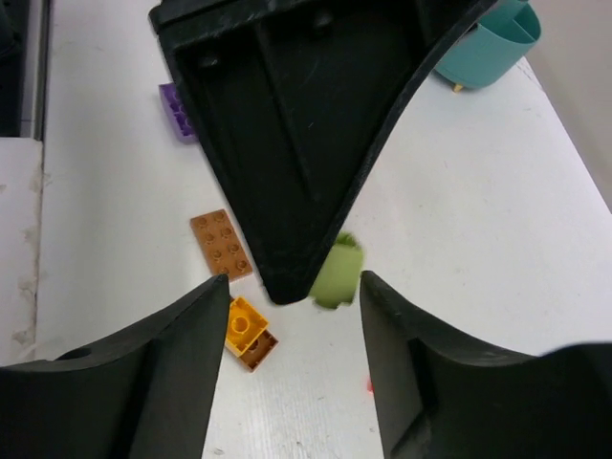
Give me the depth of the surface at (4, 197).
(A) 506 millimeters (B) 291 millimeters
B
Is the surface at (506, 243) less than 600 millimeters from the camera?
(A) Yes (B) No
A
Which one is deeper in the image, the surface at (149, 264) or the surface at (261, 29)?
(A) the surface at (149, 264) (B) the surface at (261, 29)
A
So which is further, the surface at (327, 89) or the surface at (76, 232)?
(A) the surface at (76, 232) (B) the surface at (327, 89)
A
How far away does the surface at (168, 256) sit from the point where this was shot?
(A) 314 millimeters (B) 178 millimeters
A
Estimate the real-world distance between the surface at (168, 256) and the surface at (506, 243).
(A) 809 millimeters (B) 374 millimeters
B
